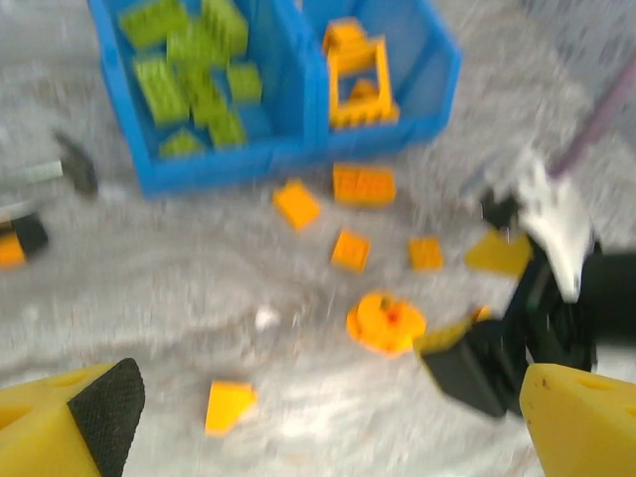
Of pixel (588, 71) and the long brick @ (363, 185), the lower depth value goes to the long brick @ (363, 185).
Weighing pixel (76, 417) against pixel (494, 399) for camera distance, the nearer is pixel (76, 417).
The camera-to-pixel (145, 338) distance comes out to 309 mm.
